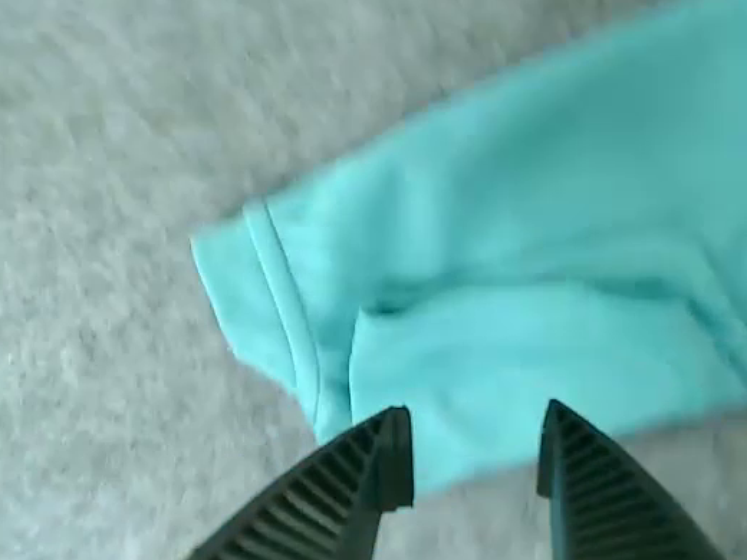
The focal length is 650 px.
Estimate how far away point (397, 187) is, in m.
0.207
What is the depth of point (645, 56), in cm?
20.8
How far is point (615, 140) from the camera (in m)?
0.212
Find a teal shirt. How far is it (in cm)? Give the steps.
Position in the image: (566, 262)
Edges: (534, 62), (650, 424)
Span in pixels = sqrt((650 - 534)^2 + (424 - 62)^2) = 380 px
True span: about 12.5 cm
Distance = focal length * true span / span in pixels = 650 * 12.5 / 380 = 21.4 cm
